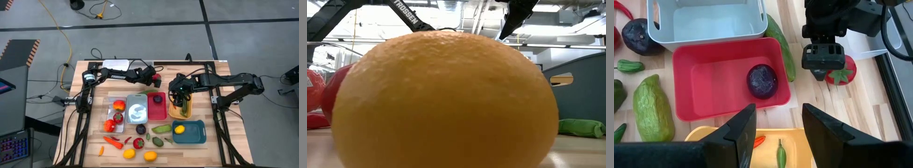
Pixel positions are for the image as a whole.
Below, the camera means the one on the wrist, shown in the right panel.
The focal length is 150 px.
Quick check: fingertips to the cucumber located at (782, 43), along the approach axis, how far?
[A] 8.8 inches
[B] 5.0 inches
[A]
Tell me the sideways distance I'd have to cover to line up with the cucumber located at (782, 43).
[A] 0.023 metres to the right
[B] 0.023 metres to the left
[A]
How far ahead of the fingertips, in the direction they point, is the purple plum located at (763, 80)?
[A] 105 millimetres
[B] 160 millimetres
[B]
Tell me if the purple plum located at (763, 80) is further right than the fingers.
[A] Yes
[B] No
[B]
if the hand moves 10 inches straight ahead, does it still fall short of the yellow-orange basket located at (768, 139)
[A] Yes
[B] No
[B]
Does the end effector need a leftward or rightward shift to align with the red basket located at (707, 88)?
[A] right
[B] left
[B]
